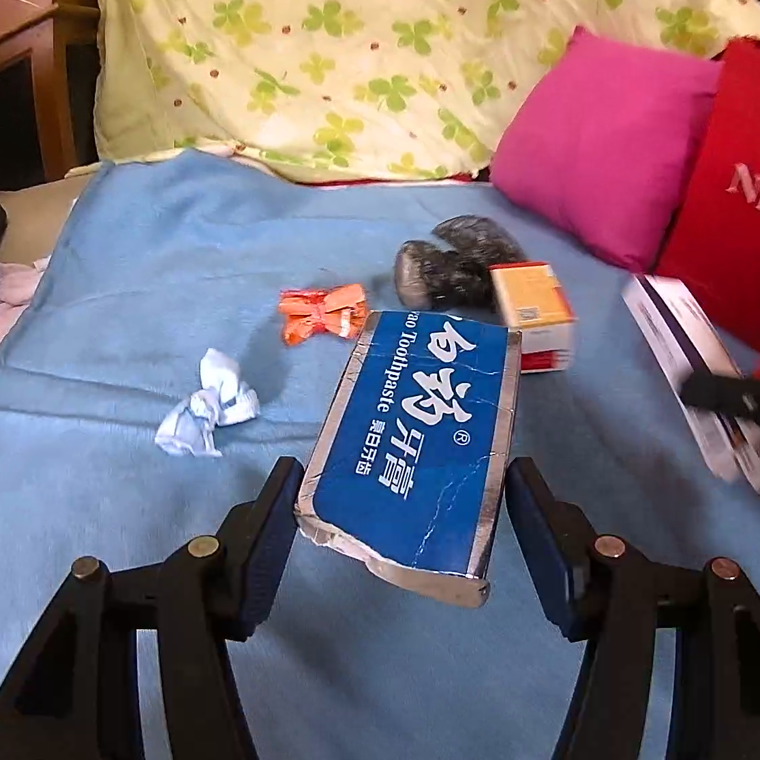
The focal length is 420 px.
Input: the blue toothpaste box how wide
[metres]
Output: The blue toothpaste box: about 0.053 meters.
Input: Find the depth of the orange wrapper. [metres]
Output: The depth is 0.322 meters.
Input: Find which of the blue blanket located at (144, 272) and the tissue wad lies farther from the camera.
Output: The blue blanket is further away.
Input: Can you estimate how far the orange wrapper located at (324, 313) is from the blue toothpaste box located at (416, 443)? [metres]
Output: Approximately 0.226 meters.
